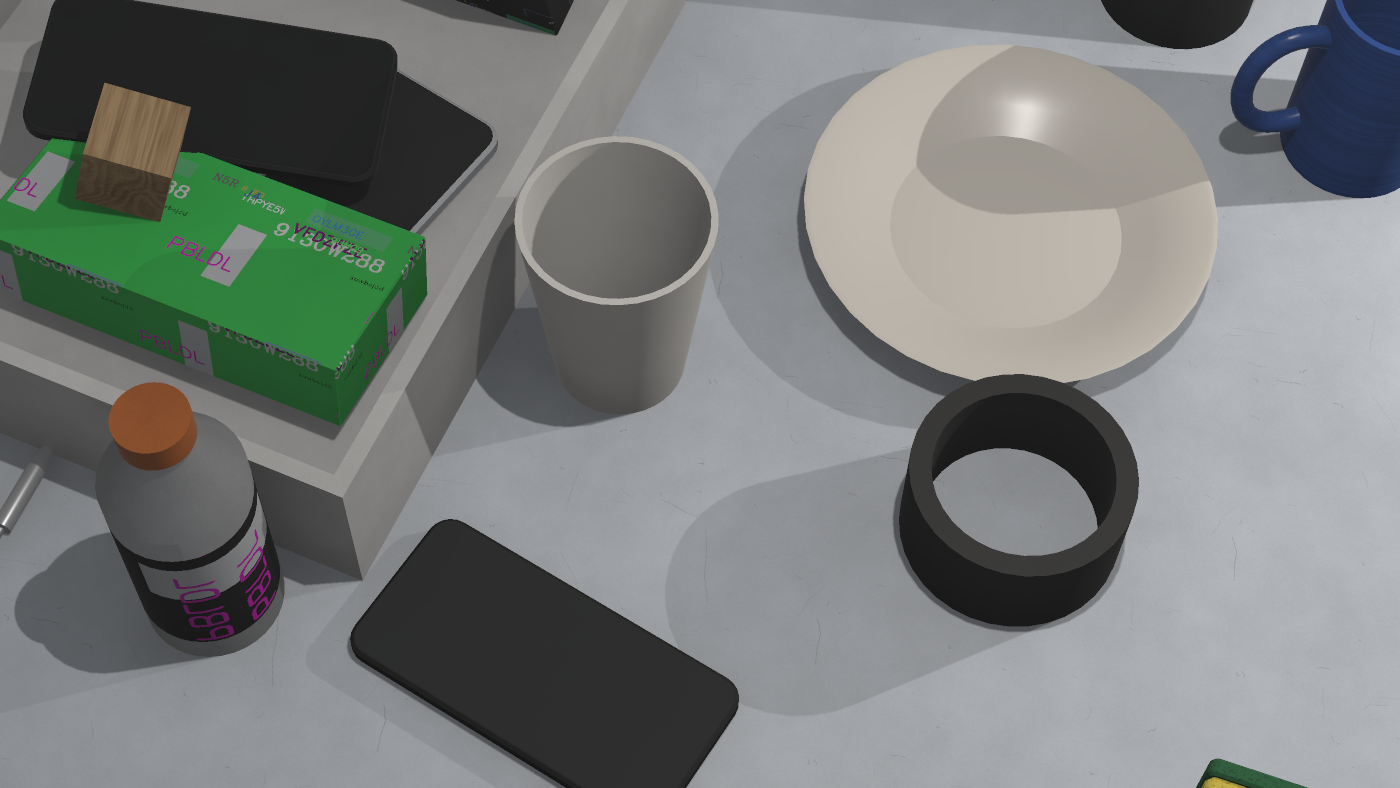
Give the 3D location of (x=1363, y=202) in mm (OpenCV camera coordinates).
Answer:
(308, -89, 1109)

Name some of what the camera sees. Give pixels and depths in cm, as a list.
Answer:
- box [220,276]: 101.6 cm
- block [132,152]: 100.1 cm

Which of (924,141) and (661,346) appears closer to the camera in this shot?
(661,346)

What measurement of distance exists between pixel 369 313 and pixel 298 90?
0.425 ft

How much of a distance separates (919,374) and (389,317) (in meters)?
0.234

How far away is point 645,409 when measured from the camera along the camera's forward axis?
1.047m

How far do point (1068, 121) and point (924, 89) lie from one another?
0.069 m

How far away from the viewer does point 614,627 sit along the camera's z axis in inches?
38.80

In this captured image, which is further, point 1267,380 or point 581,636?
point 1267,380

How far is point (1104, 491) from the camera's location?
100.4cm

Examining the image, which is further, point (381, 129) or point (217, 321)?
point (381, 129)

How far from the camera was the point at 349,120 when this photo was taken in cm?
107.4

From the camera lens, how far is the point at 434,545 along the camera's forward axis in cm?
100.3

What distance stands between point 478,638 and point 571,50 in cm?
31.1

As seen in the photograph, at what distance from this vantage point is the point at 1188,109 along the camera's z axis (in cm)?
113.5

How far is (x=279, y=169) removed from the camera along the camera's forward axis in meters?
1.061

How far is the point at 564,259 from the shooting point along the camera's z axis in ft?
3.374

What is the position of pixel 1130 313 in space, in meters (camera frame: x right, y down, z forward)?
(0.191, -0.036, 1.062)
